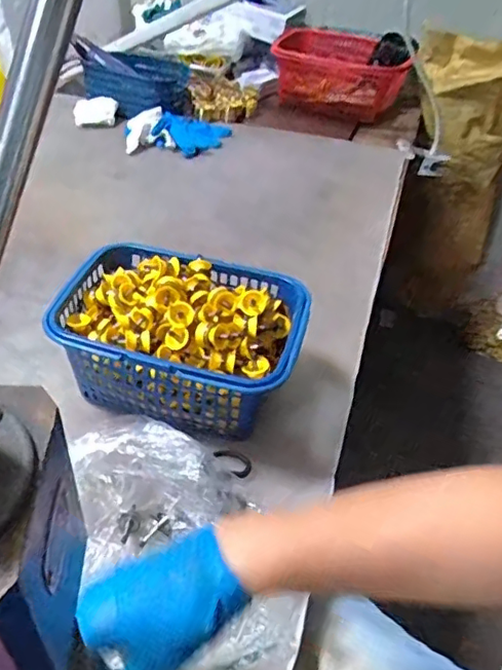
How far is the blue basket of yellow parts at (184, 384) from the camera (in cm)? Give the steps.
Edge pixels: (44, 314), (295, 364)
Actual size ~ 27.2 cm
Size in the image = sqrt((295 - 44)**2 + (364 - 314)**2) = 256 px
Focal length ~ 590 px
Depth = focal length * actual size / size in the image = 590 * 27.2 / 256 = 62.7 cm
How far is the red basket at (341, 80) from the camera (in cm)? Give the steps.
Edge pixels: (270, 48), (407, 76)
Actual size ~ 29.8 cm
Size in the image = sqrt((407 - 270)**2 + (76 - 48)**2) = 140 px
Depth = focal length * actual size / size in the image = 590 * 29.8 / 140 = 125.6 cm
